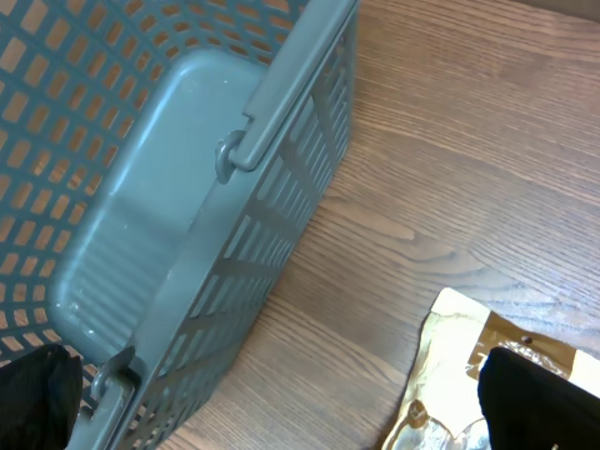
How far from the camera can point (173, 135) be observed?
456 millimetres

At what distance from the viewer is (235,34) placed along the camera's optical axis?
1.300ft

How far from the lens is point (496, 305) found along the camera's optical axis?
0.38m

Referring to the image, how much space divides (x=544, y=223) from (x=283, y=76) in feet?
1.06

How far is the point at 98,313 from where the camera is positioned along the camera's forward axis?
0.44m

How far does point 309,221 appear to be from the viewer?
42.1cm

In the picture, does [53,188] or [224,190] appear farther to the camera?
[53,188]

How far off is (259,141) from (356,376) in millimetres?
305

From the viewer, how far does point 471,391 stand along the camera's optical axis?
0.34m

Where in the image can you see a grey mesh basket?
(118, 188)

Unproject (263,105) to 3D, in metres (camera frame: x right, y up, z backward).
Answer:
(-0.014, 0.044, -0.150)

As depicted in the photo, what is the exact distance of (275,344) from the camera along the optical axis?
0.41 m

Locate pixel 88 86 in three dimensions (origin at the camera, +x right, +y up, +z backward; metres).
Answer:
(-0.200, 0.130, -0.367)

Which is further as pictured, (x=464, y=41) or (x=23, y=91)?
(x=464, y=41)

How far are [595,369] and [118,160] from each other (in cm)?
49.7

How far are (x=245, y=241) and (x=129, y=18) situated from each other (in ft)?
0.93

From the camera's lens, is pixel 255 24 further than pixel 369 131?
No

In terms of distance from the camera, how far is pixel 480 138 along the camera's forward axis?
0.40m
